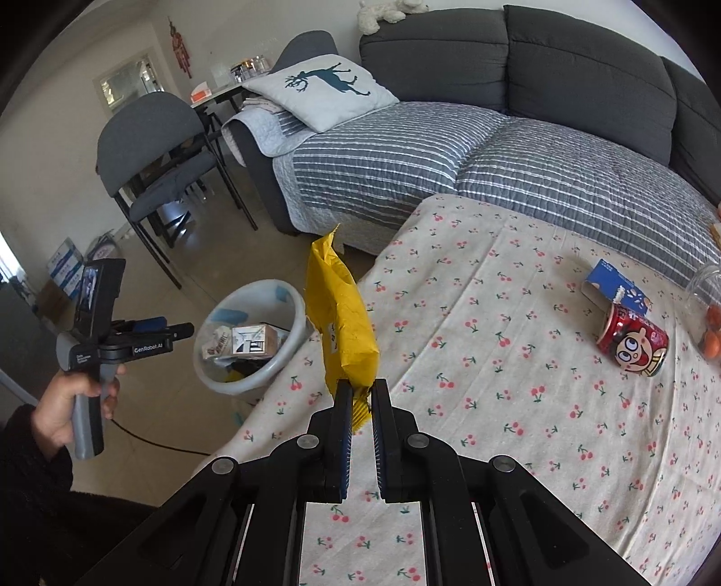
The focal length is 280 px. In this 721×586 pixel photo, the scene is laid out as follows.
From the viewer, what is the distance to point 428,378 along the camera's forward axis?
0.816 ft

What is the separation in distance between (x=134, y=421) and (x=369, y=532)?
3.104 feet

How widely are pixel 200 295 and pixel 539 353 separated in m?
1.104

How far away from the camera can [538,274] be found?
28.7 centimetres

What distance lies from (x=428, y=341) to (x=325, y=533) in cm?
20.5

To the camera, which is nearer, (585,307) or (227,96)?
(585,307)

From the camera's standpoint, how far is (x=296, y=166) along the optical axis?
646 mm

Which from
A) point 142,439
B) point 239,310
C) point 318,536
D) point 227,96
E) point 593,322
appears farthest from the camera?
point 227,96

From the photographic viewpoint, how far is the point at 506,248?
0.322 metres

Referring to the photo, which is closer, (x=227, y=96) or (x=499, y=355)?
(x=499, y=355)

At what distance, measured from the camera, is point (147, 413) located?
677mm

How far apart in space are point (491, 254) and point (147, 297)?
1465mm

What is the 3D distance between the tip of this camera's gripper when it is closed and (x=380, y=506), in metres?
0.131

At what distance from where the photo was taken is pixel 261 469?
0.065 m

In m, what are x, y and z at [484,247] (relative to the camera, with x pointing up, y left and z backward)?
(0.092, -0.160, -0.331)

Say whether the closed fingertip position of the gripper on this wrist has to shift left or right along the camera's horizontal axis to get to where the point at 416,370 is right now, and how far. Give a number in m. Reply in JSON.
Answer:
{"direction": "right", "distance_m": 0.050}

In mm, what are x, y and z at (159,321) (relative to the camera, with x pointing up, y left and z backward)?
(-6, 268, -296)

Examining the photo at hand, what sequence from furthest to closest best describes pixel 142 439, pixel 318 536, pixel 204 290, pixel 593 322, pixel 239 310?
1. pixel 204 290
2. pixel 142 439
3. pixel 239 310
4. pixel 593 322
5. pixel 318 536

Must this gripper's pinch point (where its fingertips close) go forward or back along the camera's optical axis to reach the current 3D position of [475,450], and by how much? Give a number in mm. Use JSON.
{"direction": "forward", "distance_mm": 69}

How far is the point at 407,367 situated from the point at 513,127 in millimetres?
699

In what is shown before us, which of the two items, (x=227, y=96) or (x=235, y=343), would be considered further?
(x=227, y=96)

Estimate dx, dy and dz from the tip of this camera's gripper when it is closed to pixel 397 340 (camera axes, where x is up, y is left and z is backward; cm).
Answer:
(1.3, -3.5, -15.1)

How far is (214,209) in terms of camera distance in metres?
1.499

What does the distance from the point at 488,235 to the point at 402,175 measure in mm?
233

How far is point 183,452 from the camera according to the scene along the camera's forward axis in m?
0.581

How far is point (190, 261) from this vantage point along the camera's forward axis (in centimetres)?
116.2

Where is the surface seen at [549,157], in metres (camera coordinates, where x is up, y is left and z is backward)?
(0.295, -0.346, -0.363)
